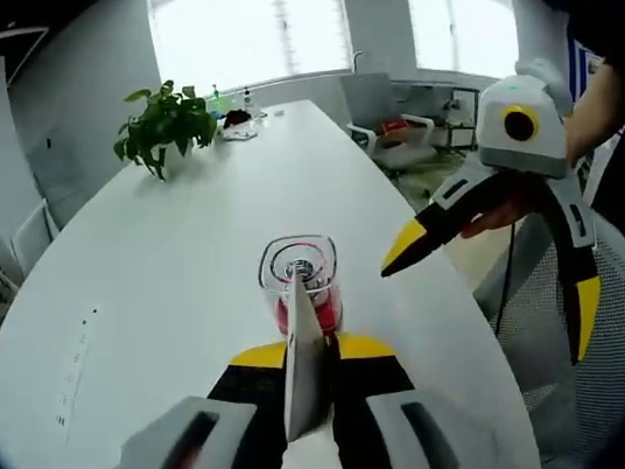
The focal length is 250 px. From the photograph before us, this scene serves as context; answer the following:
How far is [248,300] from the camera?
1.033 ft

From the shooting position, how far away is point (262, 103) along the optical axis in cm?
197.9

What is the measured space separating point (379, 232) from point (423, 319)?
0.545 feet

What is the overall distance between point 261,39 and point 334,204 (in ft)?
6.887

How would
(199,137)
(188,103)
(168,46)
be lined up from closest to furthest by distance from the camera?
(188,103) → (199,137) → (168,46)

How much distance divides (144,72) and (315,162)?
2235 millimetres

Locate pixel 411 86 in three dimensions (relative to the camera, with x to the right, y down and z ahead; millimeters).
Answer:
(881, -1273, 1750)

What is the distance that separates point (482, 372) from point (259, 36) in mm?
2464

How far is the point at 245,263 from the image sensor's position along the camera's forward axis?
372 millimetres

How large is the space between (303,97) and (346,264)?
2.105 m

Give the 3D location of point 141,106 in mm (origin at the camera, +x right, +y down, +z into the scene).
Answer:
(-1636, -1215, 1706)

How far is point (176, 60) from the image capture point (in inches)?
62.28

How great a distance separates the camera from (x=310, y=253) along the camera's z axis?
130 millimetres

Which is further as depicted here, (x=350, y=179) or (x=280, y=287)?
(x=350, y=179)

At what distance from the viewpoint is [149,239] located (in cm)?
45.9

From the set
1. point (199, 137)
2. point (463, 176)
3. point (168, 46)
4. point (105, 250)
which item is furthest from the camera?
point (168, 46)

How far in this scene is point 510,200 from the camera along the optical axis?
17.0 cm

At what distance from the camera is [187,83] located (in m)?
1.751

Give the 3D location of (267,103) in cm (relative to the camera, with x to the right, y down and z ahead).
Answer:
(-40.0, -118.9, 198.5)

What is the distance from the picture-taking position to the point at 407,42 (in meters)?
1.734

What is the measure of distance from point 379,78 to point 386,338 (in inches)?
71.84

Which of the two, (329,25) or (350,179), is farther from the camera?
(329,25)

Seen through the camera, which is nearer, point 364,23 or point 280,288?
point 280,288
